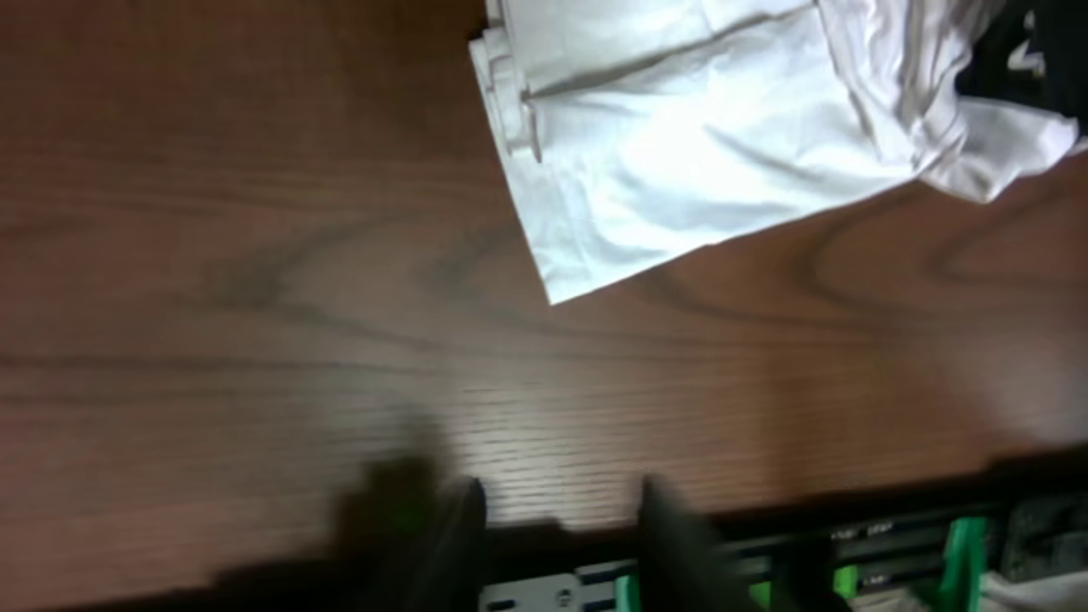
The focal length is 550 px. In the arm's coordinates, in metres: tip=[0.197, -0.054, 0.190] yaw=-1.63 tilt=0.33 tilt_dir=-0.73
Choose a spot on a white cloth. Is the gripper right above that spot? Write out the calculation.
White cloth: pixel (794, 111)
Where the gripper would land: (465, 294)
Offset right in the image: about 0.166 m
Offset up in the image: about 0.096 m
Image right, in the arm's axes = (cos(yaw), sin(yaw)) = (cos(-1.63), sin(-1.63)) = (-0.059, -0.998)
Image up, in the arm's axes = (-sin(yaw), cos(yaw)) = (0.998, -0.059)
Move = offset right * image right + offset up * image up = 0.166 * (-0.059, -0.998) + 0.096 * (0.998, -0.059) = (0.086, -0.171) m
Goal = tip + move = (0.197, -0.054) + (0.086, -0.171) = (0.283, -0.225) m
Length of the move = sqrt(0.086^2 + (-0.171)^2) = 0.191 m
Lined up (within 0.02 m)? 0.191 >= 0.02, so no
